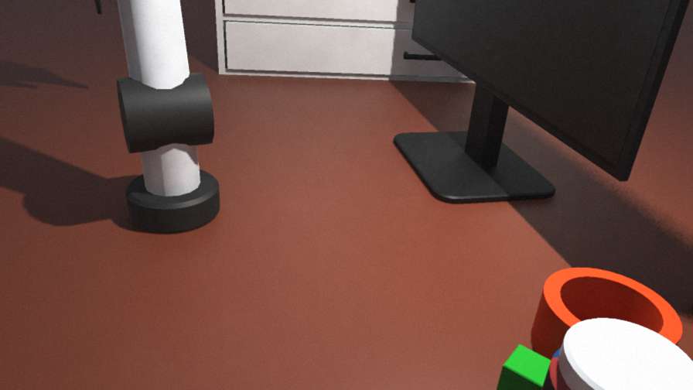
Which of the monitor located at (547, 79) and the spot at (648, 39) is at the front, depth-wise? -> The spot at (648, 39)
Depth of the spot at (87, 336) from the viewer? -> 0.423 m
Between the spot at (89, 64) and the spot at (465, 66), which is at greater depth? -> The spot at (89, 64)
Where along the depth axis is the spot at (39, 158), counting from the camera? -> 0.702 m
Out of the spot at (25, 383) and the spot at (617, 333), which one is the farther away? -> The spot at (25, 383)
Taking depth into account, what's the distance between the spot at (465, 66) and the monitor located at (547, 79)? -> 0.201 m
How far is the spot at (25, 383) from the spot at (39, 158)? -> 0.413 m
